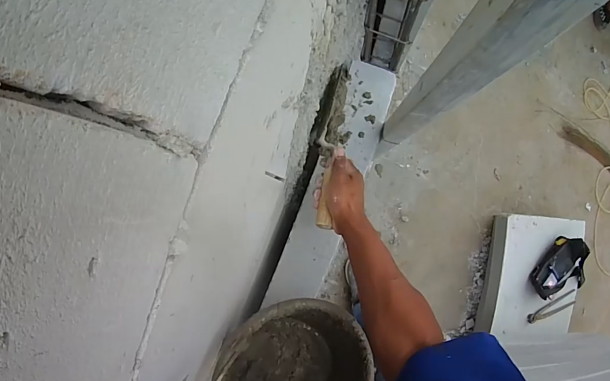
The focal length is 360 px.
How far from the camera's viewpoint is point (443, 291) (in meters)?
1.284

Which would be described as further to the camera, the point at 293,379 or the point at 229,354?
the point at 293,379

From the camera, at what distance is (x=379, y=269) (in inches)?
18.72

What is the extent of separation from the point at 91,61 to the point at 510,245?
50.18 inches

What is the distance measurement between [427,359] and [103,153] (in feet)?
1.213

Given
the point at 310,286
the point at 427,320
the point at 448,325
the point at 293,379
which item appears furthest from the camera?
the point at 448,325

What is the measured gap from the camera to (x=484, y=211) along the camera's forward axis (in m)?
1.281

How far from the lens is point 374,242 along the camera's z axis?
0.499 metres

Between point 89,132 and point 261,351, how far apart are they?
611 millimetres

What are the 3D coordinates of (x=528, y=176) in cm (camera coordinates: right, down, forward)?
(93.0, -7.4, 125.7)

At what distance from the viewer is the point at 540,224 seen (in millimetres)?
1069

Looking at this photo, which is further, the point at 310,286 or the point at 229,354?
the point at 310,286

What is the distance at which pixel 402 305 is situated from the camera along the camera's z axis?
426mm

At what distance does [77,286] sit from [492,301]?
1.300 meters

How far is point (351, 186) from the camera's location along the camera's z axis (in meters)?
0.559

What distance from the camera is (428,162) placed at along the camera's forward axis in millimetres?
1290

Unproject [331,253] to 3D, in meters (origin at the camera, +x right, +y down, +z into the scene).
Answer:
(0.053, 0.123, 0.700)

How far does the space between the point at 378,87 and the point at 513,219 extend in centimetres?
75.2

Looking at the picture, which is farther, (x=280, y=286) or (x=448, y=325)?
(x=448, y=325)

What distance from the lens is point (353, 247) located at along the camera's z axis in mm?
521

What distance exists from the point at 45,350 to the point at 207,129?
15.0cm

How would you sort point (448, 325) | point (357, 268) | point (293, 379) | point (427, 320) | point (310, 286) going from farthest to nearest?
point (448, 325) → point (310, 286) → point (293, 379) → point (357, 268) → point (427, 320)

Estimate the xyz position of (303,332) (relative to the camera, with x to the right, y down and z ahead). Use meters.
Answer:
(0.002, 0.264, 0.631)
